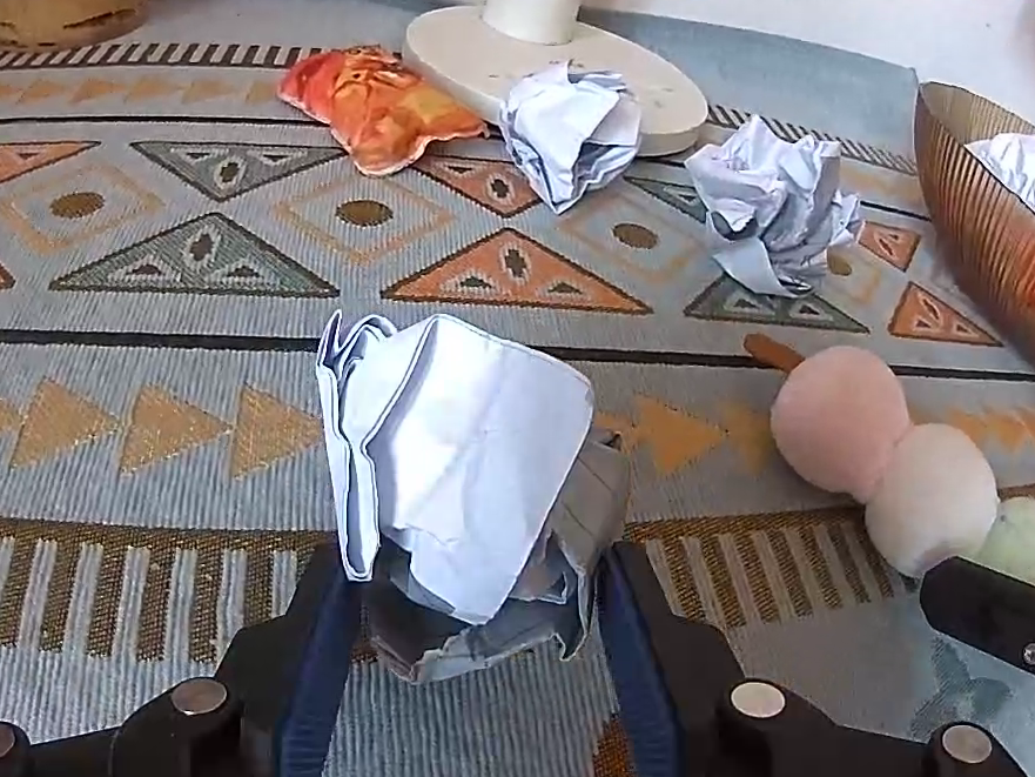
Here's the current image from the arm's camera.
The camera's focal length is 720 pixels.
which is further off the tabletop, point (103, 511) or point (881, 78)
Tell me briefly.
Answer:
Of point (103, 511) and point (881, 78), point (881, 78) is higher.
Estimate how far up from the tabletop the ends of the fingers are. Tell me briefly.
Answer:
The fingertips are 2.0 centimetres off the tabletop.
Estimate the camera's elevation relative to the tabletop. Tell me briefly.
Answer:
The lens's height over the tabletop is 13.5 centimetres.
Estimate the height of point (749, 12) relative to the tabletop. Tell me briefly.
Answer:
Point (749, 12) is 4.6 centimetres above the tabletop.
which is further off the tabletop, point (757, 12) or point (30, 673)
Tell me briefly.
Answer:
Of point (757, 12) and point (30, 673), point (757, 12) is higher.
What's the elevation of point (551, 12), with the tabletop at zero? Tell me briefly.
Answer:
Measured up from the tabletop, point (551, 12) is at 3.5 centimetres.
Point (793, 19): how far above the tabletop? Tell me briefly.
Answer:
Measured up from the tabletop, point (793, 19) is at 5.1 centimetres.
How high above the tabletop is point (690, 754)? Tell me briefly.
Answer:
Relative to the tabletop, the height of point (690, 754) is 6.5 centimetres.
